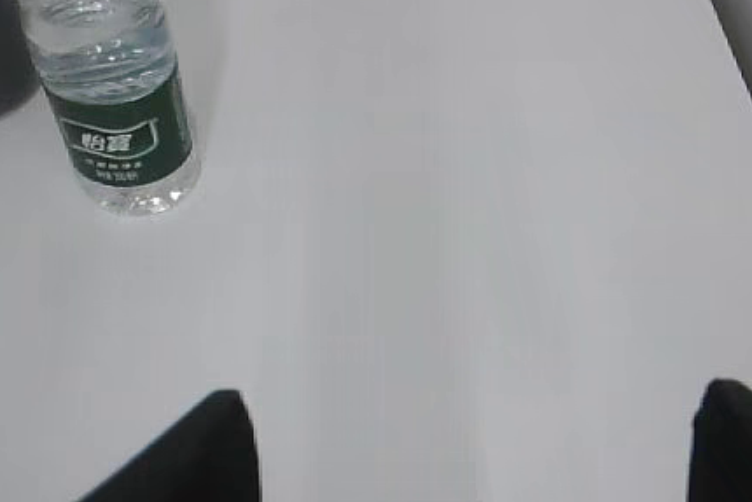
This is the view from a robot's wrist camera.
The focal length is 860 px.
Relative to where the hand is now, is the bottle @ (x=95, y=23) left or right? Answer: Left
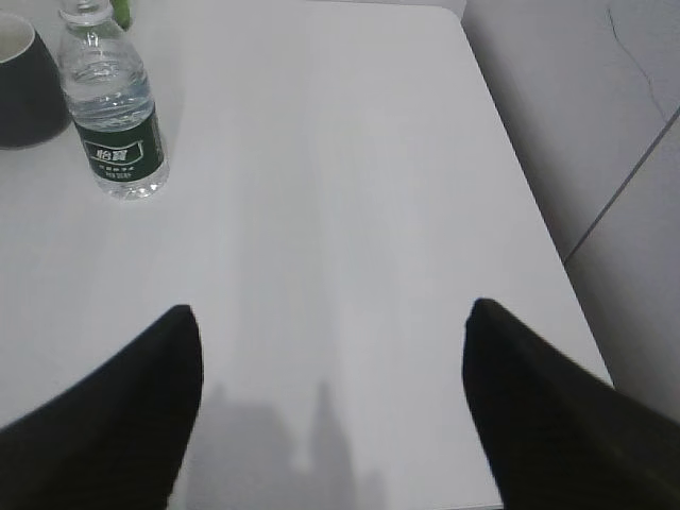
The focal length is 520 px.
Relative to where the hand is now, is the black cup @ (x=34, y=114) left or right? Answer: Left
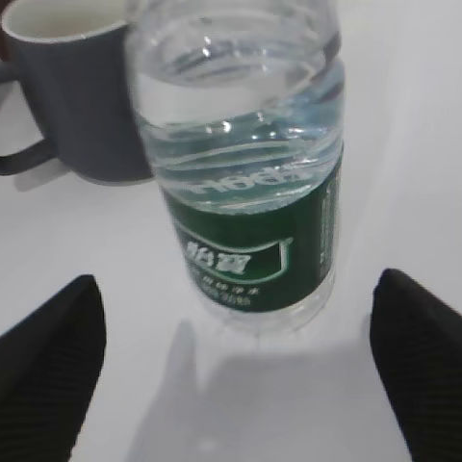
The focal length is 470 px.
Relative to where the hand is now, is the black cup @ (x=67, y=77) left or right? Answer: Left
